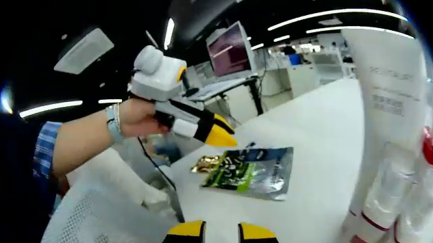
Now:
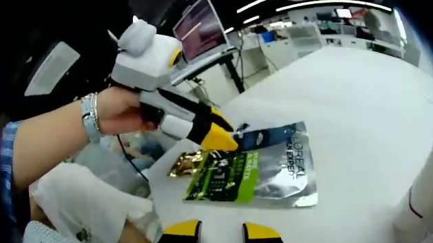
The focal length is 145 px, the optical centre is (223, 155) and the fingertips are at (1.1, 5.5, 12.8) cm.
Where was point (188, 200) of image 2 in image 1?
[204, 187]
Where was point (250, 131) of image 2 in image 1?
[255, 148]
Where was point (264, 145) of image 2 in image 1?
[261, 159]
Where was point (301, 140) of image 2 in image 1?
[287, 159]
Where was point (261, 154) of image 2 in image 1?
[258, 165]
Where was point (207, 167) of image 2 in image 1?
[220, 168]
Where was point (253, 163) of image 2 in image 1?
[252, 170]
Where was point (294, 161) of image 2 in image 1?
[278, 172]
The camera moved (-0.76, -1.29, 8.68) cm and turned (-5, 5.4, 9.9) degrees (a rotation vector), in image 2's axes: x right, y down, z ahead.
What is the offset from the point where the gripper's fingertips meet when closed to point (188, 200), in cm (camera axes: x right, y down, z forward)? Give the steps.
Same point in image 1: (204, 187)
Lens distortion: small
Corrected for the turn = (204, 187) rotated by (5, -5.4, -9.9) degrees = (195, 178)
Shift in y = 178 - 200 = -22 px
Pixels from centre = 178 - 155 = 23 px
Depth = (focal length * move down - pixels from centre * move ahead) / shift = (145 * (-1.29) - 23 * 8.68) / (-22) = (-187.05 - 199.64) / (-22) = -386.69 / (-22) = 17.6 cm
Right of the camera: about -4.4 cm
Down from the camera: about 5.7 cm
From the fingertips = (right, down, depth) - fingertips = (-4.4, 5.7, 17.6) - (1.1, 5.5, 12.8) = (-5.5, 0.2, 4.8) cm
Between the fingers? no
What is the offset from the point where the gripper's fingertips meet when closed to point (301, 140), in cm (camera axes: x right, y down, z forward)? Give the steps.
Same point in image 1: (287, 159)
Lens distortion: too large to triangulate
Estimated depth: about 16.2 cm
Right of the camera: about 9.8 cm
Down from the camera: about -1.9 cm
From the fingertips = (right, down, depth) - fingertips = (9.8, -1.9, 16.2) - (1.1, 5.5, 12.8) = (8.7, -7.4, 3.4) cm
Between the fingers? no
